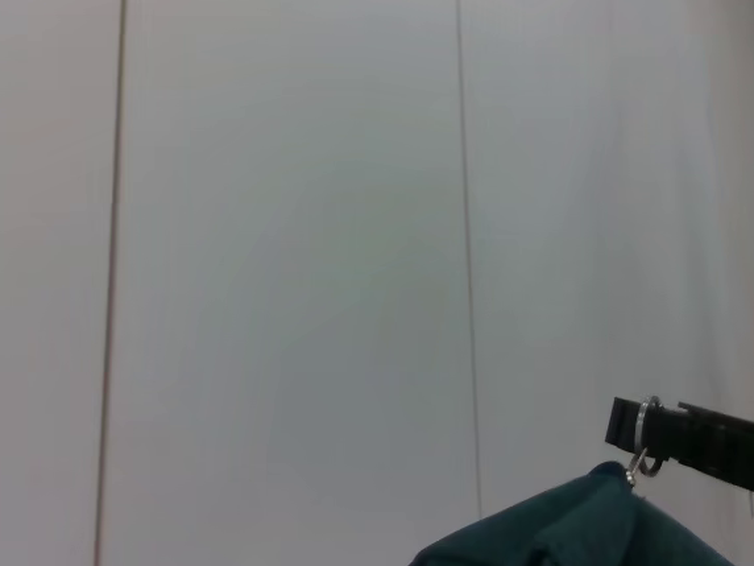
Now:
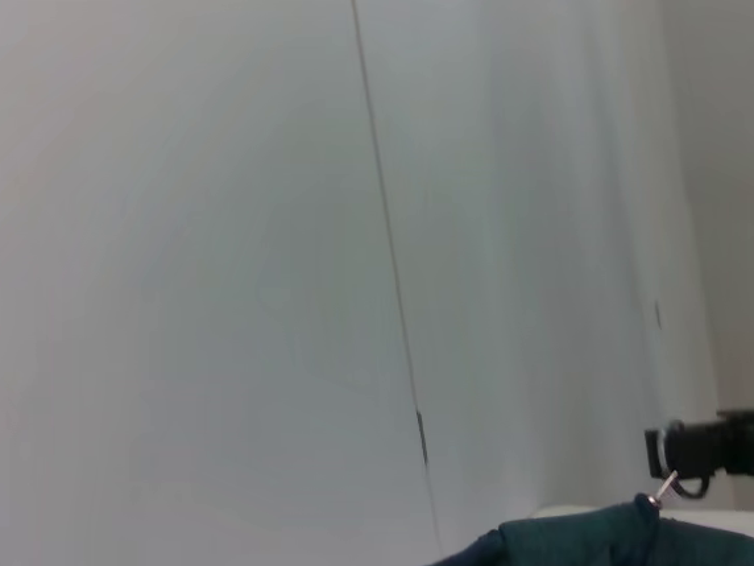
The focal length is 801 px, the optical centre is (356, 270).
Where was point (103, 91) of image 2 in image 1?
[258, 208]
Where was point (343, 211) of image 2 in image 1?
[434, 330]
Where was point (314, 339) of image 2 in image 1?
[394, 433]
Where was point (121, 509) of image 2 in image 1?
[218, 532]
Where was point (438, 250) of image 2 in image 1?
[518, 380]
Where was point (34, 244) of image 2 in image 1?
[191, 311]
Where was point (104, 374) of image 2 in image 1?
[223, 419]
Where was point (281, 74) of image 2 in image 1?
[395, 212]
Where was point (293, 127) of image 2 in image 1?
[399, 254]
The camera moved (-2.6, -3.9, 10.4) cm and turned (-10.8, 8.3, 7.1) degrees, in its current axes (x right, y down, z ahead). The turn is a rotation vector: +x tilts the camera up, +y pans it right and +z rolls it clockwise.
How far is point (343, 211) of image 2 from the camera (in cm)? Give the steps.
Match in image 1: (434, 330)
Lens distortion: small
Without the rotation = (434, 330) rotated by (10.8, -8.3, -7.1) degrees = (315, 176)
Shift in y = 176 - 211 = -35 px
Pixels from centre = 176 - 270 = -94 px
Depth = (focal length * move down - pixels from centre * move ahead) / shift = (801 * (-3.9) - (-94) * 10.4) / (-35) = (-3123.9 - (-977.6)) / (-35) = -2146.3 / (-35) = 61.3 cm
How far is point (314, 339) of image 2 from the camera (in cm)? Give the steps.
Match in image 1: (394, 433)
Lens distortion: small
Without the rotation = (394, 433) rotated by (10.8, -8.3, -7.1) degrees = (288, 281)
Shift in y = 281 - 339 = -58 px
Pixels from centre = 281 - 270 = 11 px
Depth = (focal length * move down - pixels from centre * move ahead) / shift = (801 * (-3.9) - 11 * 10.4) / (-58) = (-3123.9 - 114.4) / (-58) = -3238.3 / (-58) = 55.8 cm
